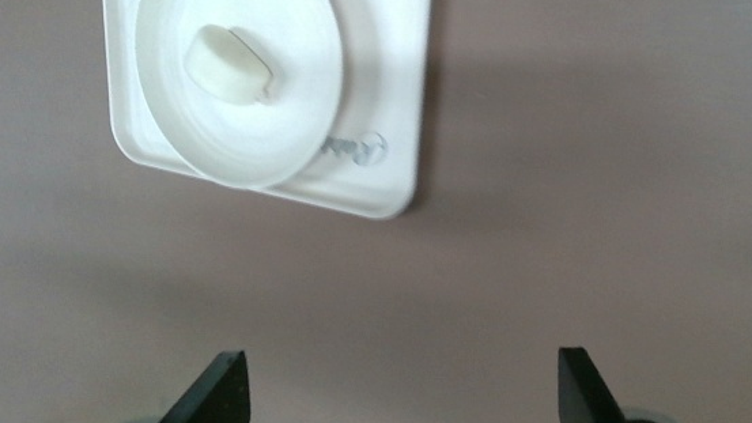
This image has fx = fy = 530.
Horizontal move in the image needed to bring the tray at (400, 41) to the bun: left.
The plate at (293, 17) reaches the tray at (400, 41) after moving, by the camera's directions, 84 millimetres to the right, 25 millimetres down and 27 millimetres back.
